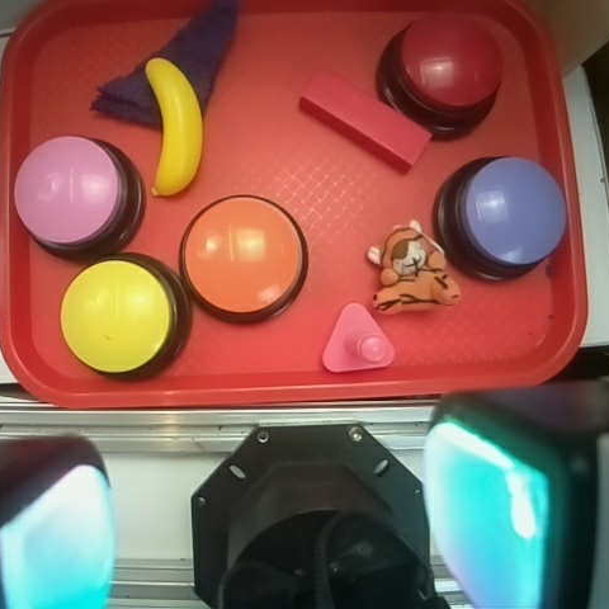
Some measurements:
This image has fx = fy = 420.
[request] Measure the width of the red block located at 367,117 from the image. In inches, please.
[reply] 1.3 in.
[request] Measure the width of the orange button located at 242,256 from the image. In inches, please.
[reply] 3.1 in.
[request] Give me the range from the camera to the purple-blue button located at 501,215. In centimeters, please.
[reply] 26.4 cm.
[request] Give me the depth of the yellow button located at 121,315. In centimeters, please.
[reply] 25.5 cm.
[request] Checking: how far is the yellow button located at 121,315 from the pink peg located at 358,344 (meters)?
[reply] 0.146 m.
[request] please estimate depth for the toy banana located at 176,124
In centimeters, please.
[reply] 26.6 cm.
